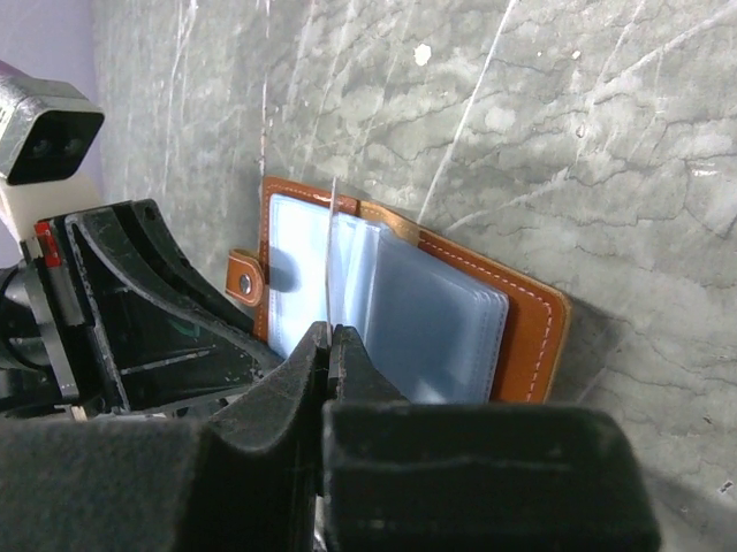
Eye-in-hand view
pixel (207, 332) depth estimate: 23.6cm
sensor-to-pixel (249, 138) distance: 27.5cm
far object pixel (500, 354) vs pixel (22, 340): pixel (22, 340)
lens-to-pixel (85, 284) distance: 21.9cm
